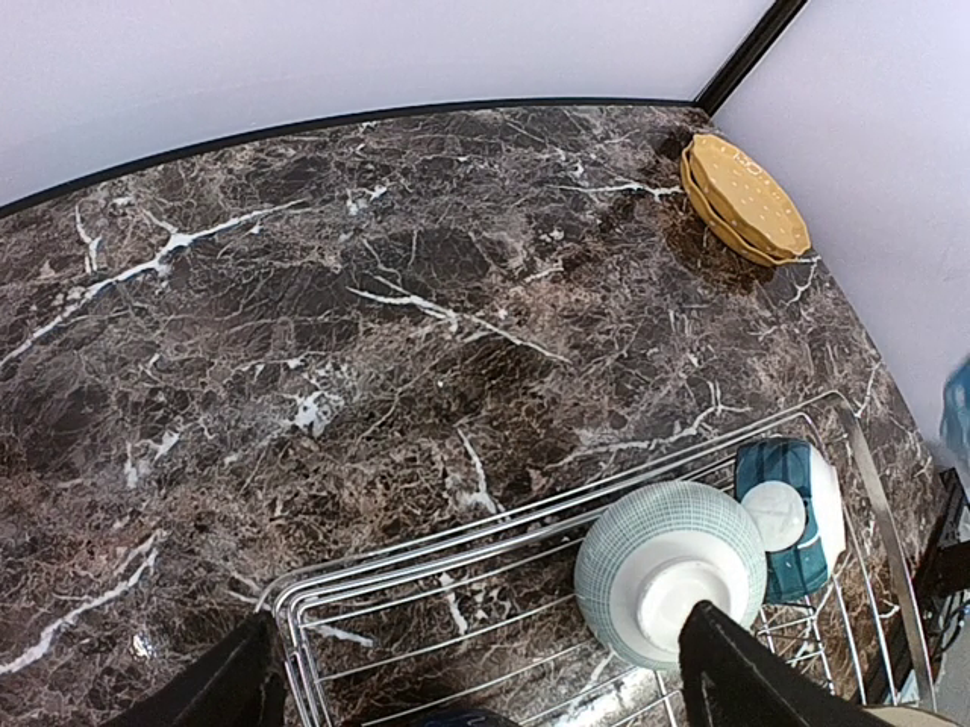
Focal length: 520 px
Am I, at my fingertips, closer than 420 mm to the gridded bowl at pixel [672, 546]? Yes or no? Yes
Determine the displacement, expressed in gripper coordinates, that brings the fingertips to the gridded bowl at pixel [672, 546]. Right: 93 mm, down: 85 mm, forward: 111 mm
